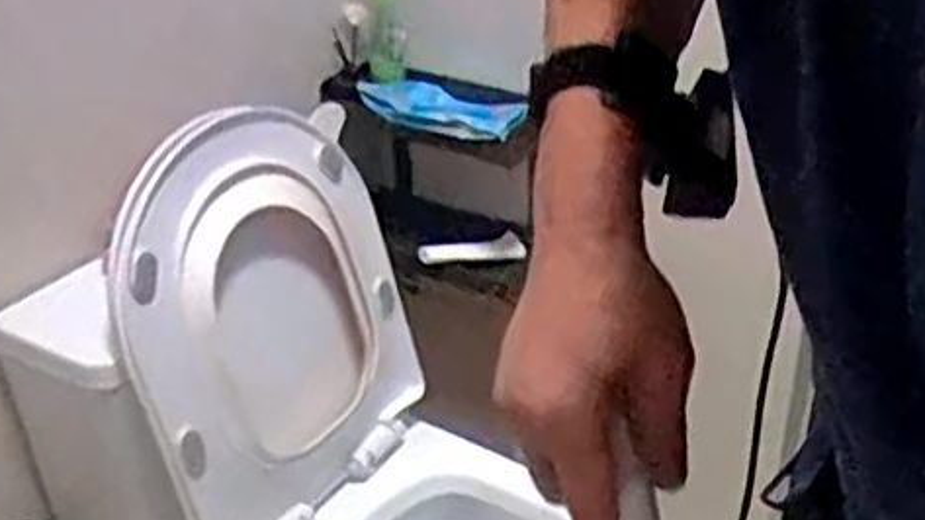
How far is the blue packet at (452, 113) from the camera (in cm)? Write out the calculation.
Opposite edges: (356, 88), (526, 119)
Physical size ~ 21.8 cm
Size in the image = sqrt((526 - 356)**2 + (119 - 88)**2) = 173 px
Focal length ~ 1120 px
Distance = focal length * physical size / size in the image = 1120 * 21.8 / 173 = 141.1 cm
